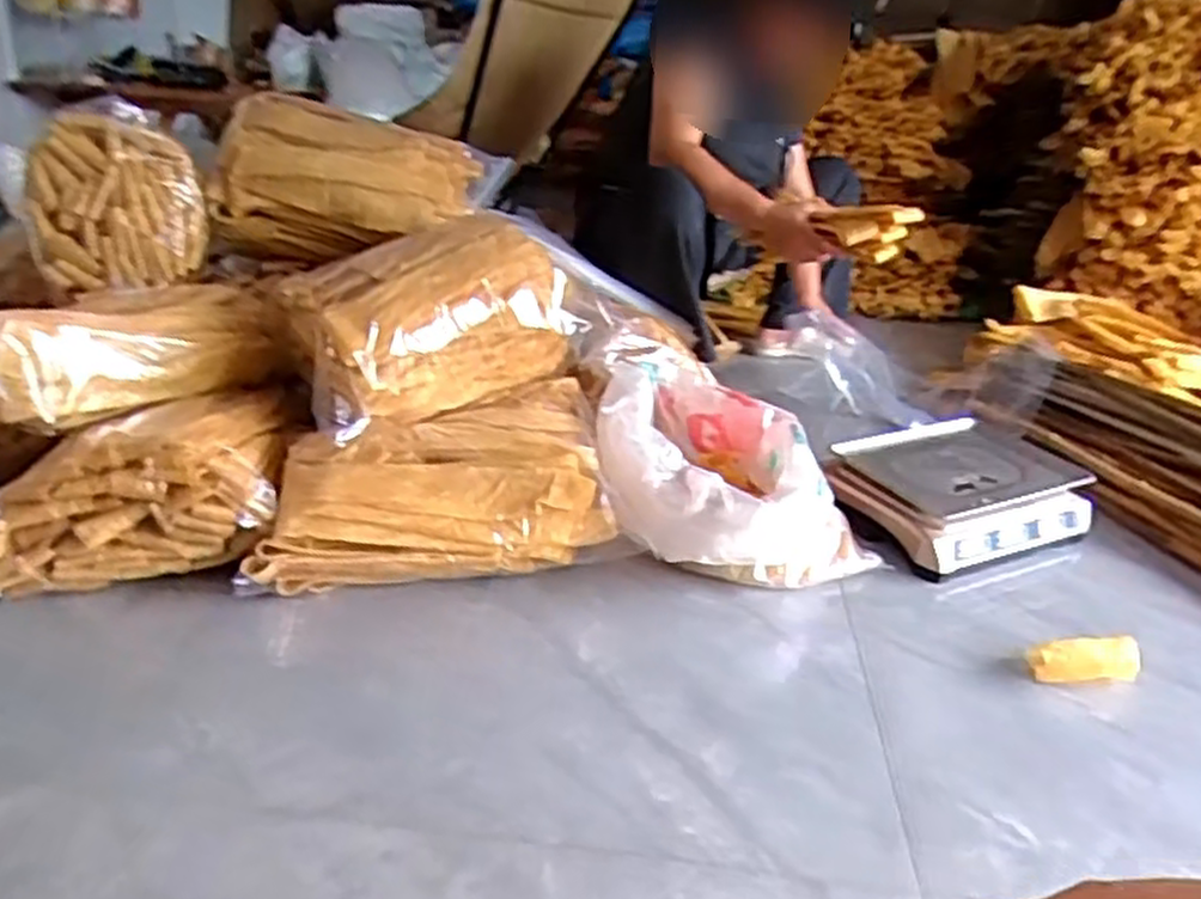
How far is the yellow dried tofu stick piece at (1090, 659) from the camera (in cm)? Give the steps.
Opposite edges: (1026, 661), (1141, 658)
True span ≈ 13.6 cm
Apparent span = √((1141 − 1026)² + (661 − 658)²) = 115 px
Focal length ≈ 930 px
Distance from the camera = focal length × true span / apparent span = 930 × 13.6 / 115 = 110.0 cm
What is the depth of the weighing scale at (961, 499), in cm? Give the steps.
Opposite edges: (827, 468), (1092, 521)
True span ≈ 42.2 cm
Apparent span = √((1092 − 827)² + (521 − 468)²) = 270 px
Distance from the camera = focal length × true span / apparent span = 930 × 42.2 / 270 = 145.4 cm
